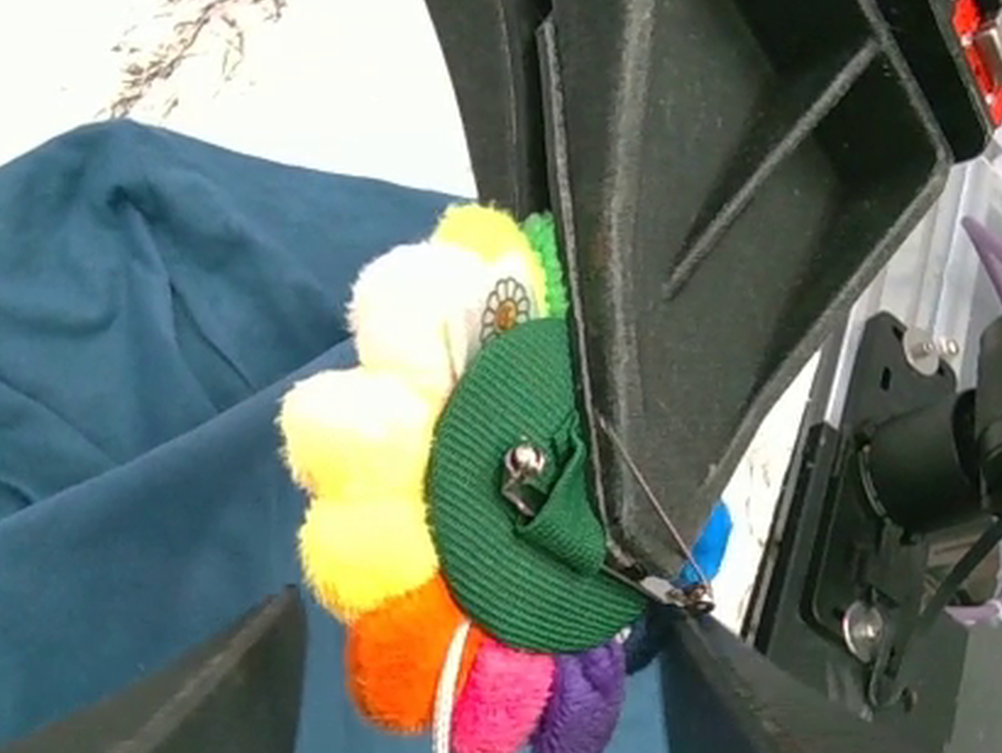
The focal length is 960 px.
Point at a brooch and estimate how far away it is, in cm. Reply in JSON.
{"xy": [468, 512], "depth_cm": 11.0}
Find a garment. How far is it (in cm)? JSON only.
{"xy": [28, 389], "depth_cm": 29.2}
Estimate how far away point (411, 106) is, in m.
0.407
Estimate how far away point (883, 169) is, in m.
0.144
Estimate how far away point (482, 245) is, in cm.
11.5
